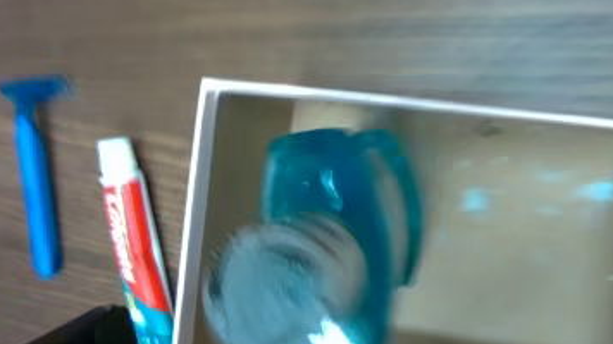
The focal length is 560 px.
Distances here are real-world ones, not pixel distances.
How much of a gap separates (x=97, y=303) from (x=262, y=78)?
0.16 metres

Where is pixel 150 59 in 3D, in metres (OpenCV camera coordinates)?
(-0.087, -0.065, 0.331)

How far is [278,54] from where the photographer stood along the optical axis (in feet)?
1.01

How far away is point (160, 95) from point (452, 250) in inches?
7.23

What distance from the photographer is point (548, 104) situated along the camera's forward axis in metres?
0.27

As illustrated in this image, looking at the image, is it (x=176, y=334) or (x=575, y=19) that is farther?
(x=575, y=19)

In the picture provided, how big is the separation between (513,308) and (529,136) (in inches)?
3.49

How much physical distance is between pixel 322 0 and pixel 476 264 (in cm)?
16.2

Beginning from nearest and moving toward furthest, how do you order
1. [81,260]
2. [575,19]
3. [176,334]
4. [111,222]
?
1. [176,334]
2. [575,19]
3. [111,222]
4. [81,260]

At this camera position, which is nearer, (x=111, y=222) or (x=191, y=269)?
(x=191, y=269)

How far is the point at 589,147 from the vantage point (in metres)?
0.26

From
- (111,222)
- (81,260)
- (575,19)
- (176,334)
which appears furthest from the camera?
(81,260)

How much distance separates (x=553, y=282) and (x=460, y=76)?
4.56 inches

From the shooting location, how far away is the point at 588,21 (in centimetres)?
25.9

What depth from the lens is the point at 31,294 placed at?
14.26 inches

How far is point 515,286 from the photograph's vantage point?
0.28 meters

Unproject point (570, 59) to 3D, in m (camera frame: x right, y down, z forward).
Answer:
(0.133, -0.057, 0.263)

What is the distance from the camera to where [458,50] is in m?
0.28

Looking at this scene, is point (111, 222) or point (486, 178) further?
point (111, 222)

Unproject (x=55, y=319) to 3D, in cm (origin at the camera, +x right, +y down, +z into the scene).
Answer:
(-14.4, 8.5, 35.9)

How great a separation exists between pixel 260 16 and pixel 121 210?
0.422 feet

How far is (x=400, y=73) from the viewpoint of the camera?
0.29 m

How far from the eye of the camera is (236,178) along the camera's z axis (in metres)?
0.24
